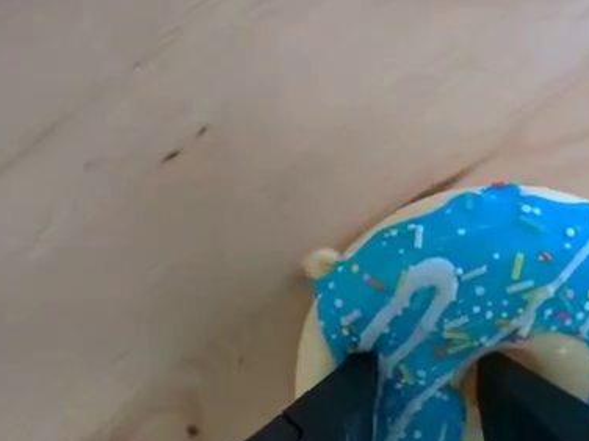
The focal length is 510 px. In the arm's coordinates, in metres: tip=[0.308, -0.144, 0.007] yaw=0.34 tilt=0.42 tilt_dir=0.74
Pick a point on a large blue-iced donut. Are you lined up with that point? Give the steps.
Large blue-iced donut: pixel (516, 358)
Going straight down, the gripper lands at: (409, 372)
Error right in the picture ~ 0.014 m
Error up in the picture ~ 0.007 m
Picture right, in the arm's axes = (cos(yaw), sin(yaw)) = (cos(0.34), sin(0.34)) = (0.943, 0.333)
Picture up, in the arm's axes = (-sin(yaw), cos(yaw)) = (-0.333, 0.943)
Move = error right * picture right + error up * picture up = 0.014 * (0.943, 0.333) + 0.007 * (-0.333, 0.943) = (0.011, 0.011) m
New position = tip + move = (0.308, -0.144) + (0.011, 0.011) = (0.319, -0.133) m
Length of the move = sqrt(0.011**2 + 0.011**2) = 0.016 m
Lined up (within 0.02 m)? 0.016 < 0.02, so yes
